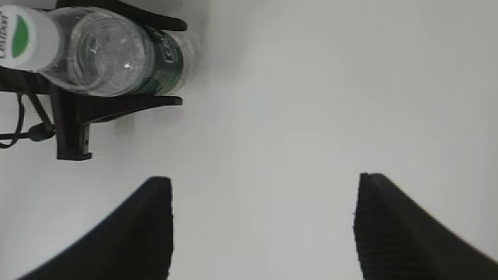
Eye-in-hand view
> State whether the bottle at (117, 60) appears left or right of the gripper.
Left
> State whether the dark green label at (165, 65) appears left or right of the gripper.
Left
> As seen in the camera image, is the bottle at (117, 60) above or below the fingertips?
Above
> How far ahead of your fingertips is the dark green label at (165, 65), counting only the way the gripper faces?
0.179m
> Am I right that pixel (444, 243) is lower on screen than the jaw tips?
Yes
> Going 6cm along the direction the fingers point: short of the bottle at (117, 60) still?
Yes
